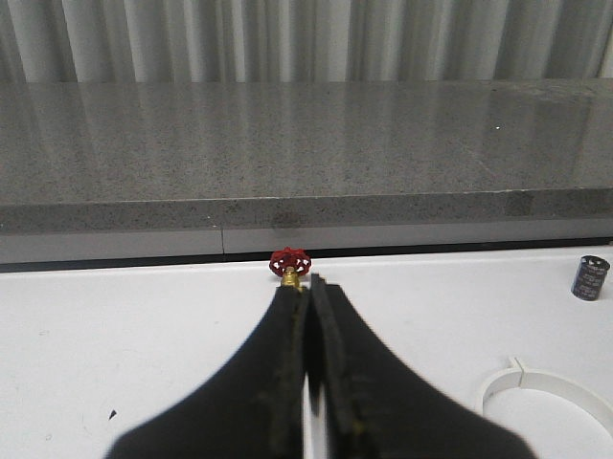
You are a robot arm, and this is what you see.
how much further is the surface at column 68, row 172 than the surface at column 30, row 323 from the cam
Answer in a sentence.
My estimate is 12.8 cm.
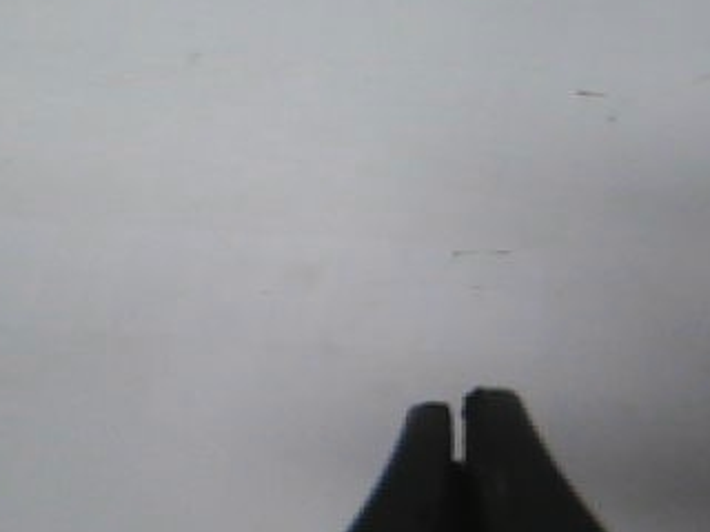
how much further is the surface at column 364, row 29 than the surface at column 524, row 442 from the cam
Answer in a sentence.
My estimate is 19.5 cm.
